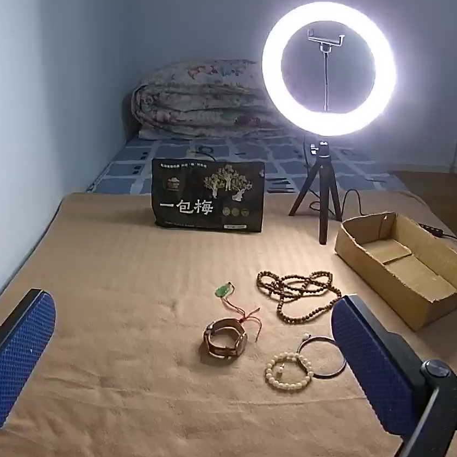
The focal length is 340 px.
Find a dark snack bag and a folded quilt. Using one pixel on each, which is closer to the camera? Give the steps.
Dark snack bag: at (208, 202), depth ≈ 69.5 cm
Folded quilt: at (200, 101), depth ≈ 135.7 cm
Comparison: 69.5 < 135.7
Closer to the camera: dark snack bag
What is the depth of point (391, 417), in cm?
6.1
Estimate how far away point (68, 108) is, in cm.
83.0
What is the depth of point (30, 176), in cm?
65.2
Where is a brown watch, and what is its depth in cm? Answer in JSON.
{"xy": [225, 338], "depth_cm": 43.6}
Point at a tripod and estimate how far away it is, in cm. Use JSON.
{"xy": [324, 169], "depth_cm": 64.7}
